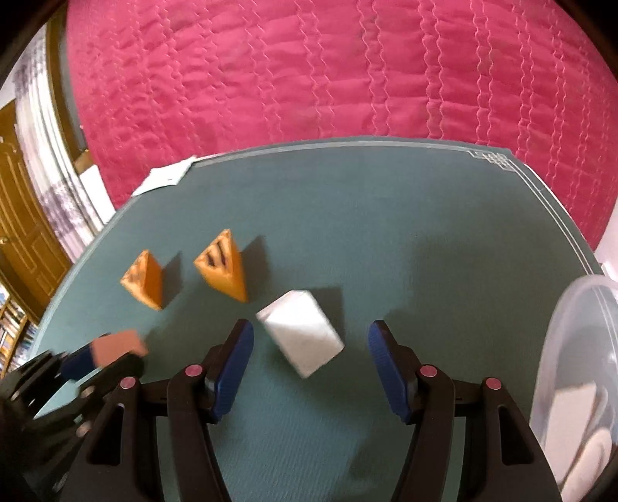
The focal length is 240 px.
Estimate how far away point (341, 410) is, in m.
0.109
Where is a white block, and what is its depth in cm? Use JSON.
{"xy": [294, 319], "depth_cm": 12.5}
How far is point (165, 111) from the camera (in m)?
0.394
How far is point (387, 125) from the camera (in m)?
0.354
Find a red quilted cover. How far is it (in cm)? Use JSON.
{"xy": [172, 80], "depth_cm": 34.2}
